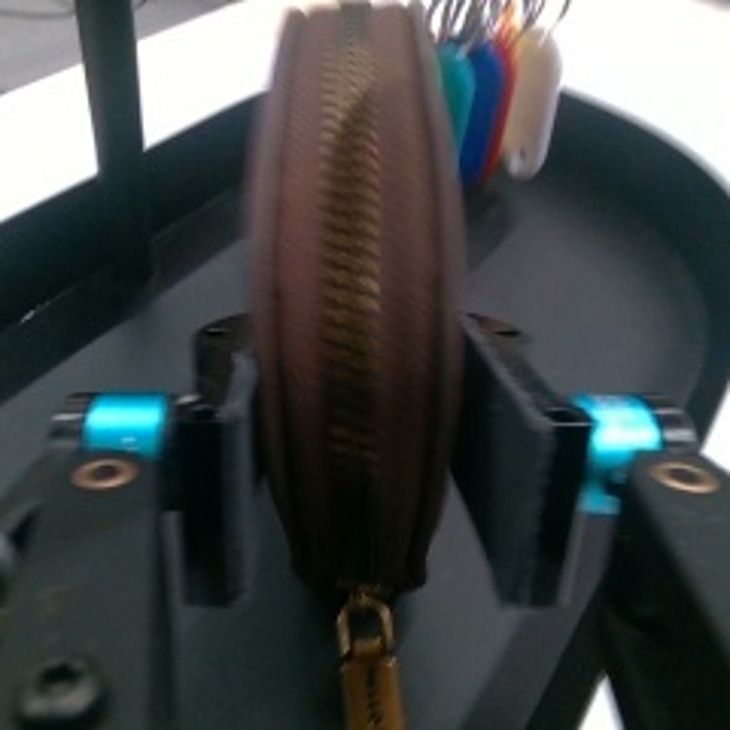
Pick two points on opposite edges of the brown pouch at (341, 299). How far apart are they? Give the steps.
Actual size ≈ 2.7 cm
Opposite edges: (257, 299), (454, 299)
Size in pixels = 454 − 257 = 197 px
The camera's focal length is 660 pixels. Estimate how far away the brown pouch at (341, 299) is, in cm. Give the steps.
Depth = focal length × actual size / size in pixels = 660 × 2.7 / 197 = 9.0 cm
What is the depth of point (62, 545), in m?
0.062
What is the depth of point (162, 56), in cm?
31.5
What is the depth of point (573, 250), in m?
0.214
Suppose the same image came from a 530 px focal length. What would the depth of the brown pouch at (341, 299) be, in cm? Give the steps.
Depth = focal length × actual size / size in pixels = 530 × 2.7 / 197 = 7.3 cm
